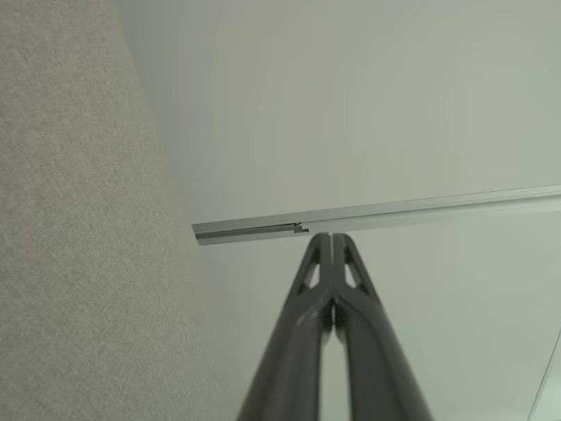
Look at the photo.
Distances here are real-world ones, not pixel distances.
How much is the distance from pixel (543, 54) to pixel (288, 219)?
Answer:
Around 58.8 centimetres, point to point.
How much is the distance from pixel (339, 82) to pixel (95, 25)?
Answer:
Around 40.5 centimetres, point to point.
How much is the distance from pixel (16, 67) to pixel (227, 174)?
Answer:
Around 50.8 centimetres, point to point.
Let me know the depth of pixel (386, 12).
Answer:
It's about 52.2 centimetres away.
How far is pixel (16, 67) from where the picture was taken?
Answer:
I'd estimate 20.9 centimetres.
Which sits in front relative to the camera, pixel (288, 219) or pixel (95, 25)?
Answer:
Pixel (95, 25) is the nearer one.
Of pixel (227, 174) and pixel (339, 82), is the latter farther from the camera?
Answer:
nope
